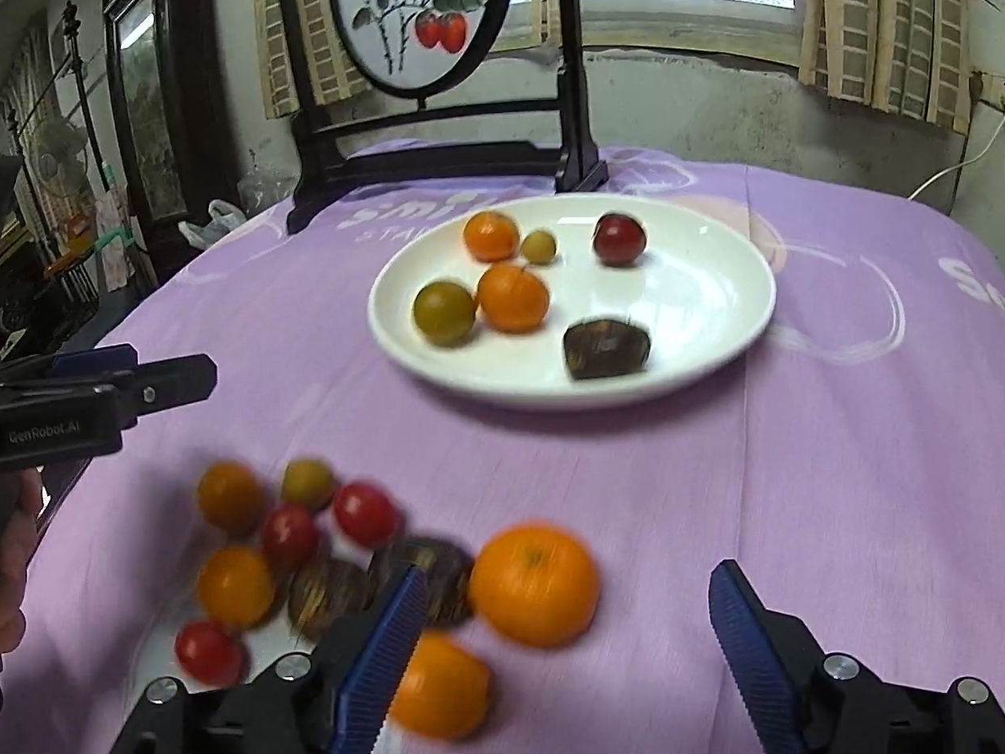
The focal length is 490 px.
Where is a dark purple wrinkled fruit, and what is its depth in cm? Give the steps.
Pixel: (600, 348)
Opposite edges: (563, 351), (649, 343)
Size in the image = √((649 - 563)² + (351 - 343)²) = 86 px
Physical size ≈ 4.3 cm
Distance = focal length · physical size / size in the image = 490 · 4.3 / 86 = 24.5 cm
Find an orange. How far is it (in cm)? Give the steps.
Pixel: (533, 583)
Opposite edges: (475, 560), (596, 606)
Size in the image = √((596 - 475)² + (606 - 560)²) = 129 px
Physical size ≈ 4.4 cm
Distance = focal length · physical size / size in the image = 490 · 4.4 / 129 = 16.7 cm
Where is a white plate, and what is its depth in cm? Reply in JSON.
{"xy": [702, 287], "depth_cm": 31.5}
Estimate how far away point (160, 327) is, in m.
0.361
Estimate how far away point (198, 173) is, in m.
1.051
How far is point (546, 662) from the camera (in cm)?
16.7
